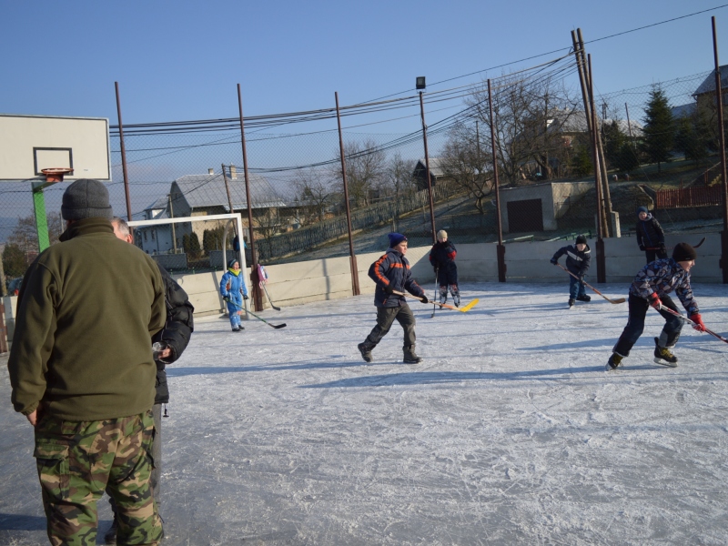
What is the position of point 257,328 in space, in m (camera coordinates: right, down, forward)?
(-1.90, 1.00, 11.44)

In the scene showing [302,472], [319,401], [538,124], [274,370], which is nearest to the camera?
[302,472]

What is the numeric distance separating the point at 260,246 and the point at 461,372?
65.0ft

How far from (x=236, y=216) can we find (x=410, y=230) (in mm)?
17131

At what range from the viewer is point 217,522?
11.8 ft

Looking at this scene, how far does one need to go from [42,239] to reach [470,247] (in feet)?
34.2

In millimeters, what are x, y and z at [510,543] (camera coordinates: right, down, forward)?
(719, 1332, 3135)

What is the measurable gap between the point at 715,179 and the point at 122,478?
93.9 feet

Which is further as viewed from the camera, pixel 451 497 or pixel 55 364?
pixel 451 497

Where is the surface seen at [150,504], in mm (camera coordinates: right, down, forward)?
(-861, 934, 2570)

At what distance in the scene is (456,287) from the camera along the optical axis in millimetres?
11797

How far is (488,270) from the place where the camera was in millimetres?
15945

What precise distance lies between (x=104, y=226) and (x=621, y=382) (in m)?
4.96

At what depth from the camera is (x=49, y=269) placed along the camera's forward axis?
7.38 feet

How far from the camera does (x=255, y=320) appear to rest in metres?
12.7

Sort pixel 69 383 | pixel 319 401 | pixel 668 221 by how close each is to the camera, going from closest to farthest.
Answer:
pixel 69 383
pixel 319 401
pixel 668 221

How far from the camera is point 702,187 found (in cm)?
2338

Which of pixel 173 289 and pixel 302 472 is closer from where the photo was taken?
pixel 173 289

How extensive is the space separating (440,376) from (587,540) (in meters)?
3.59

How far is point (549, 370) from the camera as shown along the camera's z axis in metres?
6.62

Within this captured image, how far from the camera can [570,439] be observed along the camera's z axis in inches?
179

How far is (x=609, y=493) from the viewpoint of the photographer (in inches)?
143

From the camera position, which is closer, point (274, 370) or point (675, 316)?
point (675, 316)
